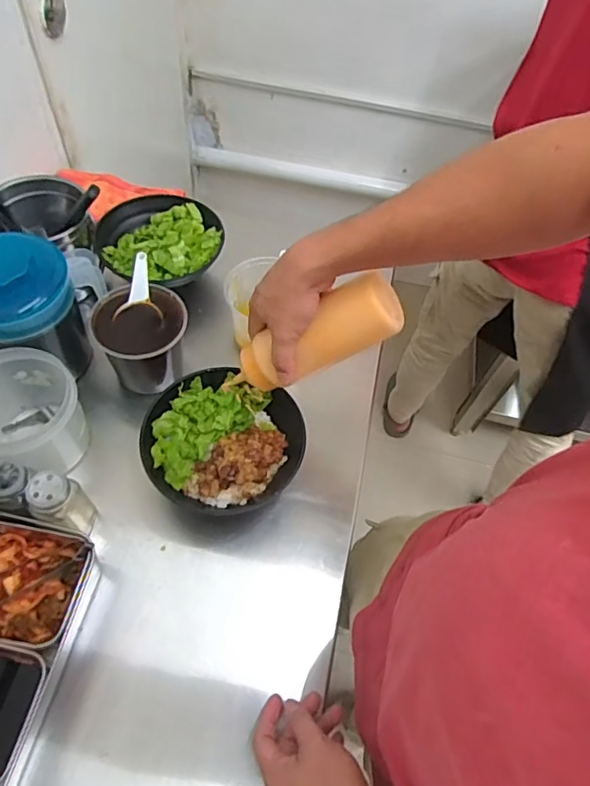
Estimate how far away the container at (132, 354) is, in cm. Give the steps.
Edge pixels: (153, 285), (152, 396)
Real span ≈ 14.4 cm
Span in the image = √((153 − 152)² + (396 − 285)²) = 111 px
Focal length ≈ 520 px
Distance = focal length × real span ÷ span in the image = 520 × 14.4 ÷ 111 = 67.5 cm
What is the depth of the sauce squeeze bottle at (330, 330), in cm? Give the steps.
Edge pixels: (237, 381), (397, 295)
Real span ≈ 18.4 cm
Span in the image = √((397 − 237)² + (381 − 295)²) = 182 px
Distance = focal length × real span ÷ span in the image = 520 × 18.4 ÷ 182 = 52.6 cm
